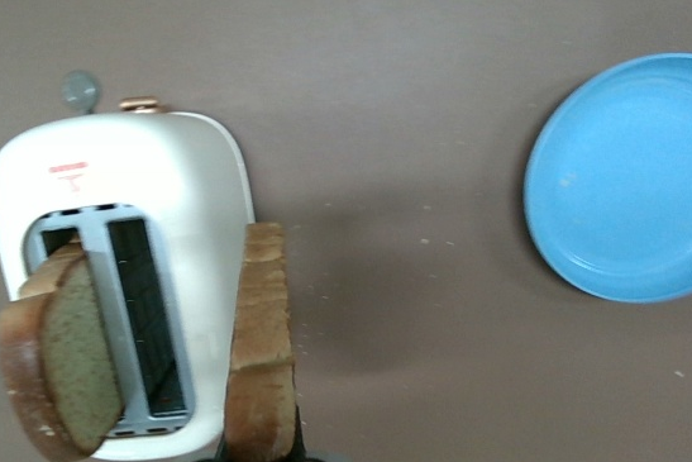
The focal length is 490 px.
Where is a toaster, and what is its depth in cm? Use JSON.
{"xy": [149, 186], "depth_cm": 27.4}
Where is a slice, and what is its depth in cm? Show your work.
Pixel: (57, 366)
Edge pixels: (34, 274), (80, 458)
Apparent size = sqrt((80 - 34)^2 + (458 - 274)^2) = 190 px
Real size: about 10.1 cm
Depth = focal length * real size / apparent size = 490 * 10.1 / 190 = 26.0 cm
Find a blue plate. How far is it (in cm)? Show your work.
Pixel: (611, 176)
Edge pixels: (611, 68), (611, 299)
Apparent size = 299 - 68 = 231 px
Real size: about 18.9 cm
Depth = focal length * real size / apparent size = 490 * 18.9 / 231 = 40.1 cm
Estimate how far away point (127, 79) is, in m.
0.42
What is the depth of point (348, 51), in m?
0.40
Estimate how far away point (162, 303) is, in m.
0.30
